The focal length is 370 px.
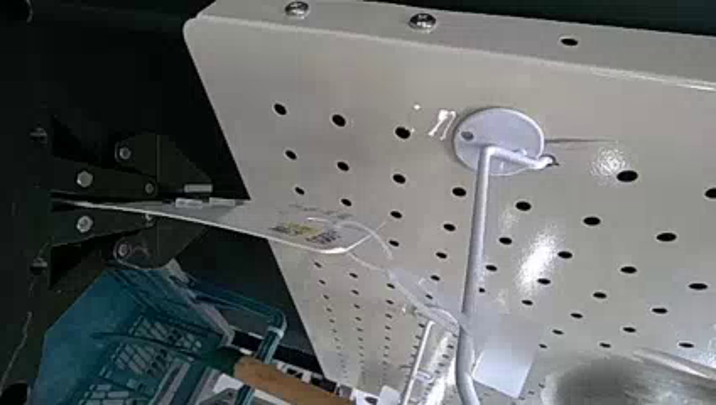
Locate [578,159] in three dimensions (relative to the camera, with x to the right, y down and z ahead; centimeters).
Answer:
(8.4, -1.6, 13.9)

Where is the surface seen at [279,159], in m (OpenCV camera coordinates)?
(-0.043, -0.023, 0.199)

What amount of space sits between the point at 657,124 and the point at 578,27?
0.042 m

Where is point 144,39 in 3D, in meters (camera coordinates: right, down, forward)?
(-0.105, -0.079, 0.177)

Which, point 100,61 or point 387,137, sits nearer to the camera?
point 387,137

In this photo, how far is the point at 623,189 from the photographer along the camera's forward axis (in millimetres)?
143

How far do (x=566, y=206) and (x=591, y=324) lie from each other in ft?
0.368

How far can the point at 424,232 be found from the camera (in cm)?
20.5

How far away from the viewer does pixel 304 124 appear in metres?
0.172

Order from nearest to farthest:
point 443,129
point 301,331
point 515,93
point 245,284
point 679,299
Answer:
point 515,93 < point 443,129 < point 679,299 < point 245,284 < point 301,331

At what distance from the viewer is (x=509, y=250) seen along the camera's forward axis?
19.4cm

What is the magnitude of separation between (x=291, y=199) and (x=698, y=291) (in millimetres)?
213

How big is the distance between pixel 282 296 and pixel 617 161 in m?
0.350

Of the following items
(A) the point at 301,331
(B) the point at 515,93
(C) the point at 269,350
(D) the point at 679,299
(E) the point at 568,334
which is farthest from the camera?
(A) the point at 301,331

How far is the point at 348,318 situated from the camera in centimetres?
35.2

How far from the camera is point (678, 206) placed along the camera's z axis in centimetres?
14.1

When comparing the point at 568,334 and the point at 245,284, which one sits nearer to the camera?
the point at 568,334

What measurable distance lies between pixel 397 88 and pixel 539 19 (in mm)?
56

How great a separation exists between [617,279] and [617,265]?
0.013 meters

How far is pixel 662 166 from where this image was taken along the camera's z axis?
0.130 meters

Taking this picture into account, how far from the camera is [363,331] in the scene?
0.366m

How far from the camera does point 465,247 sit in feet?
0.670
